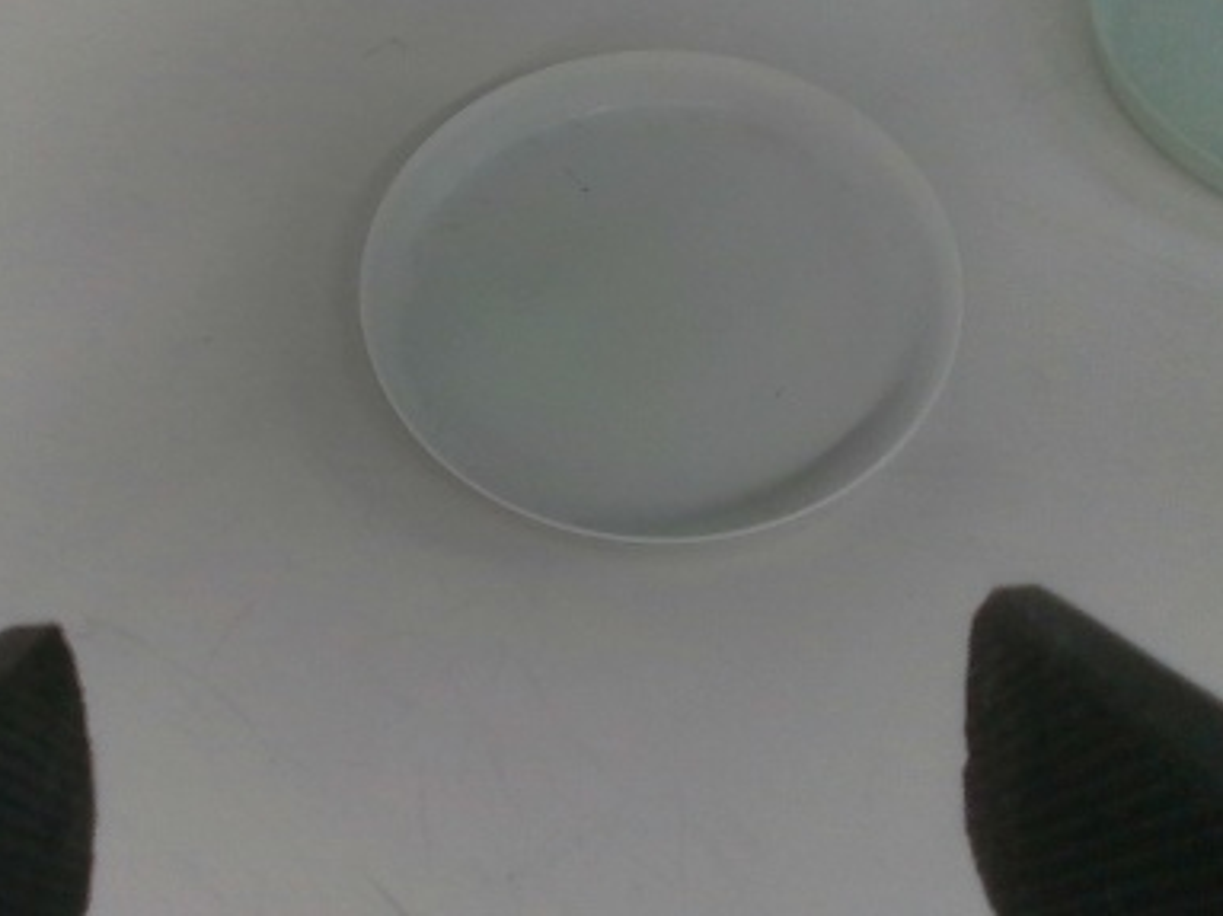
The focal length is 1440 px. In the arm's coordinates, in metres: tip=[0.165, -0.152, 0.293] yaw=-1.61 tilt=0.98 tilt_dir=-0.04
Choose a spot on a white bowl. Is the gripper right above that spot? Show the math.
White bowl: pixel (662, 292)
Where the gripper would land: below the picture
Error right in the picture ~ 0.050 m
Error up in the picture ~ 0.240 m
Picture right, in the arm's axes = (cos(yaw), sin(yaw)) = (cos(-1.61), sin(-1.61)) = (-0.039, -0.999)
Picture up, in the arm's axes = (-sin(yaw), cos(yaw)) = (0.999, -0.039)
Move = error right * picture right + error up * picture up = 0.050 * (-0.039, -0.999) + 0.240 * (0.999, -0.039) = (0.238, -0.059) m
New position = tip + move = (0.165, -0.152) + (0.238, -0.059) = (0.403, -0.211) m
Distance to move = sqrt(0.238**2 + (-0.059)**2) = 0.245 m
Lined up (within 0.02 m)? 0.245 >= 0.02, so no
